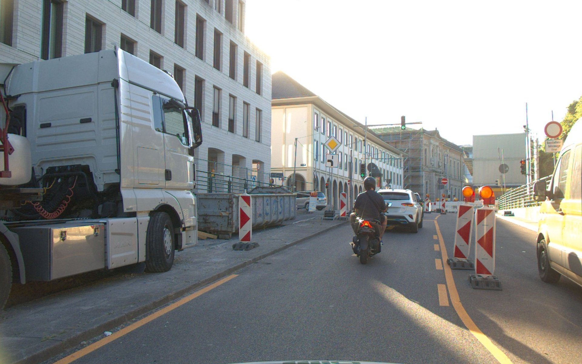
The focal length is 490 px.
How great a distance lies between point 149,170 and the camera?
25.8 ft

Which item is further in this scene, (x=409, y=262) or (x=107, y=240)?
(x=409, y=262)

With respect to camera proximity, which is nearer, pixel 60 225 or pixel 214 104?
pixel 60 225

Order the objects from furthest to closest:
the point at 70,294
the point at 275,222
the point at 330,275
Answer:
the point at 275,222 > the point at 330,275 > the point at 70,294

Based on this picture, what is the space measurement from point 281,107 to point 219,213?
41.1 meters

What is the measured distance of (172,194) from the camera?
27.9ft

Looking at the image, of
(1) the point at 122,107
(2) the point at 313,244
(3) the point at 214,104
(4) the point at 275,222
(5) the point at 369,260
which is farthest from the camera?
(3) the point at 214,104

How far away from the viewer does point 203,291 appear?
7088 millimetres

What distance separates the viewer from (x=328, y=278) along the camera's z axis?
8090 millimetres

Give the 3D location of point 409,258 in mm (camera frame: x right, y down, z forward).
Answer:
(2466, 1645, 10602)

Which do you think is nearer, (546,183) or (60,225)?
(60,225)

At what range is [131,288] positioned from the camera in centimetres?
677

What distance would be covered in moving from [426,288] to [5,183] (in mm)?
5846

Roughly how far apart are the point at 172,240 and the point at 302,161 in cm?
4536

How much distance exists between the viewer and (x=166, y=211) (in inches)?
350

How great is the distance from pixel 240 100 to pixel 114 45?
2918 cm

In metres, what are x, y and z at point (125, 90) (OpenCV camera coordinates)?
(-2.56, -1.27, 7.35)

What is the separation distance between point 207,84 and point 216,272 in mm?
24966

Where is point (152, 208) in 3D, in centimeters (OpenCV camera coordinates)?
(-228, 45, 778)

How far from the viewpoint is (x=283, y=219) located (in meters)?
19.2

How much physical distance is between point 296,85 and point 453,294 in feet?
179

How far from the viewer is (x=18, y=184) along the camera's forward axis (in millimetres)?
6163

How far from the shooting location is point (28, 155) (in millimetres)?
6304
